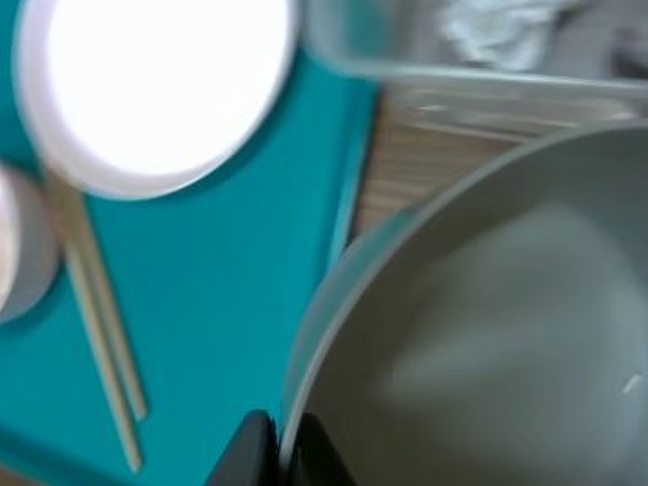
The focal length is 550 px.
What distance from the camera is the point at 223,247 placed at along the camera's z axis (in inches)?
12.11

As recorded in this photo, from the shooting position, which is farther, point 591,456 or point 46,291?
point 46,291

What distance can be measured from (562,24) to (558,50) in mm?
11

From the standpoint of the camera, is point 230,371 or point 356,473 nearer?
point 356,473

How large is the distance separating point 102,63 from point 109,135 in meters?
0.045

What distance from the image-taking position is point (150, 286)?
0.323 meters

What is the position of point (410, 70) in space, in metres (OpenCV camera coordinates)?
(0.027, -0.054, 0.174)

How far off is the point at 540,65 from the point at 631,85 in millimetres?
95

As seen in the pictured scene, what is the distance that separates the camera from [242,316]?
304 millimetres

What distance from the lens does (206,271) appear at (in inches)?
12.24

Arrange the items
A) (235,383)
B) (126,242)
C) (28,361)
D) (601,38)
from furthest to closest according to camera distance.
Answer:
(28,361) > (126,242) > (235,383) > (601,38)

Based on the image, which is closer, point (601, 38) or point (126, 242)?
point (601, 38)

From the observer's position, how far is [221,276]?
308 millimetres

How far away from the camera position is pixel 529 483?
0.457 ft

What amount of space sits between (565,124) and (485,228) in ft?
0.487

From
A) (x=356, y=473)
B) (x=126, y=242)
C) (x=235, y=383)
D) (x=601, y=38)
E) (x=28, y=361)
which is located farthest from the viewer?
(x=28, y=361)

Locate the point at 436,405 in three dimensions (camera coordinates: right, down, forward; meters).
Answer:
(0.027, 0.039, 0.134)

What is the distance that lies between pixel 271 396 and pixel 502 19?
0.212 meters

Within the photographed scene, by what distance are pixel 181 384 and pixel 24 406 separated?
0.126 m

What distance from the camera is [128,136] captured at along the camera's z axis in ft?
1.053

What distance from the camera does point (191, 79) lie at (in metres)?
0.308

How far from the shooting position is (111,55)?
32.5 cm

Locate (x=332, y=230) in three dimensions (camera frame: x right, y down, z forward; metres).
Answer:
(0.004, -0.007, 0.287)
